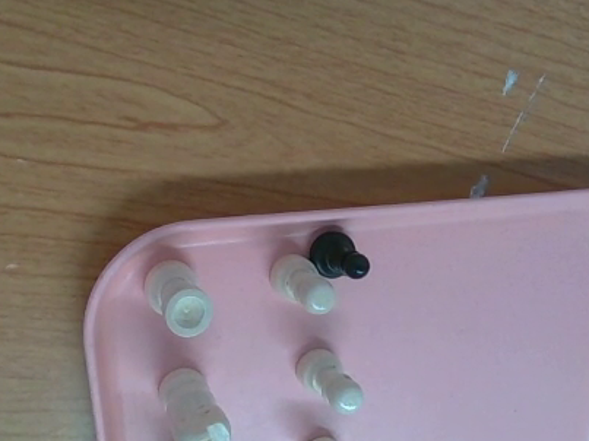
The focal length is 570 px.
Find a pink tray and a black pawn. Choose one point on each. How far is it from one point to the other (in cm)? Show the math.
Pink tray: at (494, 326), depth ≈ 22.3 cm
Black pawn: at (335, 257), depth ≈ 18.4 cm
Gap in the image plane ≈ 7.3 cm
Depth gap = 22.3 − 18.4 = 3.9 cm
Straight-line distance = √(gap in the image plane² + depth gap²) = √(7.3² + 3.9²) = 8.3 cm
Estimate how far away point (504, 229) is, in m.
0.212
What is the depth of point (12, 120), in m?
0.161
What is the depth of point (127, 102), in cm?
16.7
